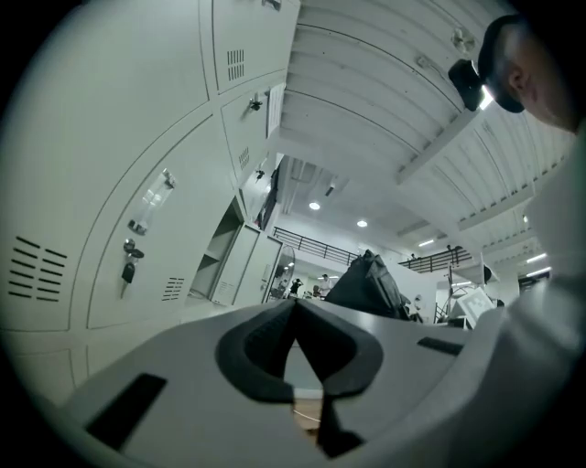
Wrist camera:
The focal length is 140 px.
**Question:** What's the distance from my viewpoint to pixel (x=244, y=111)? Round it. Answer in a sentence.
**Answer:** The z-distance from the camera to pixel (x=244, y=111) is 0.30 m.

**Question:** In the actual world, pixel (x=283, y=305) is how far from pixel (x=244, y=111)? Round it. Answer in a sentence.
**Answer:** The distance of pixel (x=283, y=305) from pixel (x=244, y=111) is about 0.46 m.

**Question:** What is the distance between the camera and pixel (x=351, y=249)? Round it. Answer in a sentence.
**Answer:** The camera is separated from pixel (x=351, y=249) by 6.14 m.

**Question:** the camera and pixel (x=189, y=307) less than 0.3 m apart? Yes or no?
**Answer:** no

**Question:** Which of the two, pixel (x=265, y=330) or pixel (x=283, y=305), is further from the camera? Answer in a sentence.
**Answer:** Of pixel (x=265, y=330) and pixel (x=283, y=305), the camera is farther from pixel (x=283, y=305).

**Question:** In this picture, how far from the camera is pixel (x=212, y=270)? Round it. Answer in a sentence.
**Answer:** The z-distance from the camera to pixel (x=212, y=270) is 0.63 m.

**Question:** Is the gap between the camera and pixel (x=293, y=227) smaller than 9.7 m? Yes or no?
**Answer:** yes

